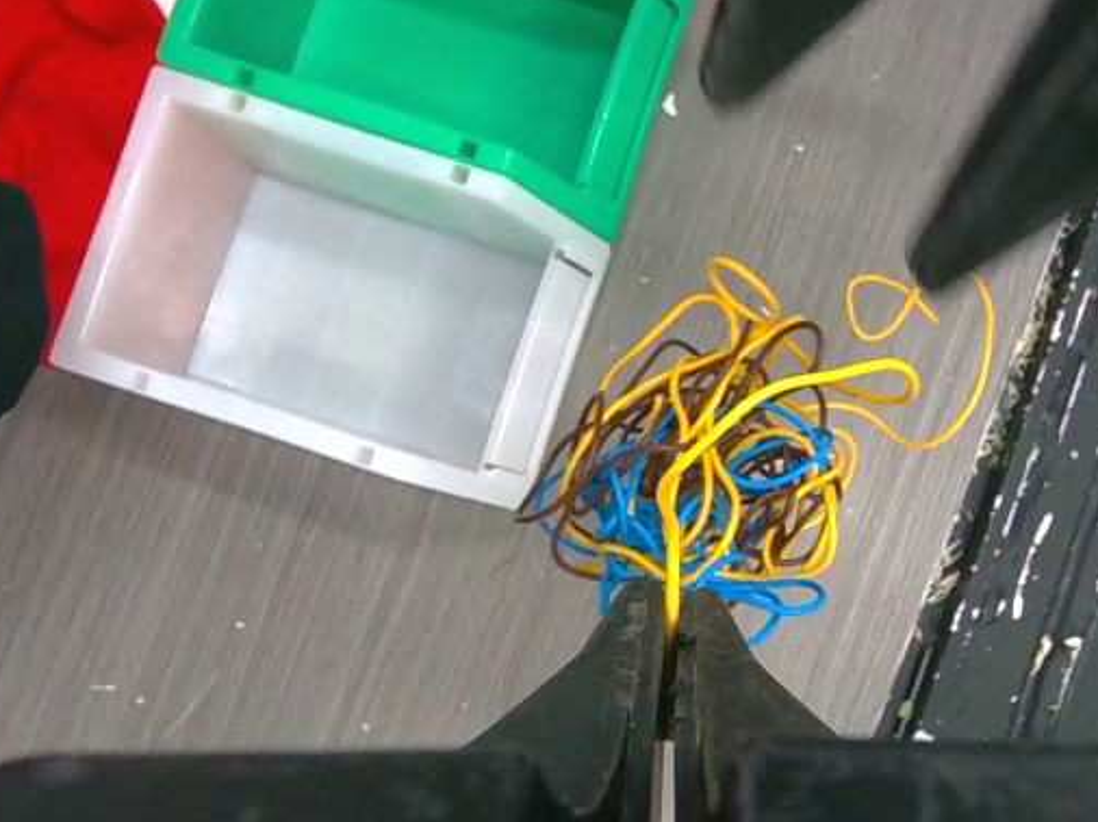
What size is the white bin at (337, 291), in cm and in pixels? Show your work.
Actual size ≈ 18.4 cm
Edges: (102, 214), (569, 368)
Size in pixels = √((569 − 102)² + (368 − 214)²) = 492 px
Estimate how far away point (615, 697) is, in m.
0.09
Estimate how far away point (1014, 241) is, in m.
0.16
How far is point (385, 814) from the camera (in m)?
0.03
